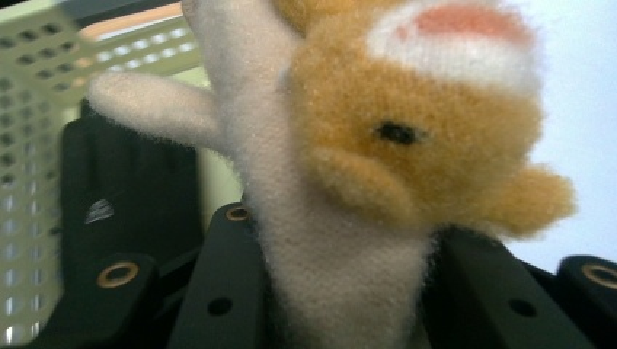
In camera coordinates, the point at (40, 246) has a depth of eight inches.
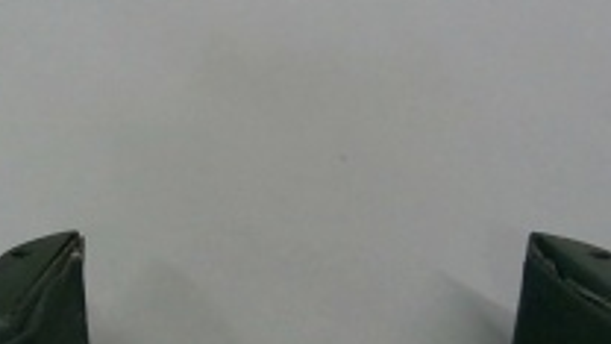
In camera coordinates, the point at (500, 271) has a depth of five inches.
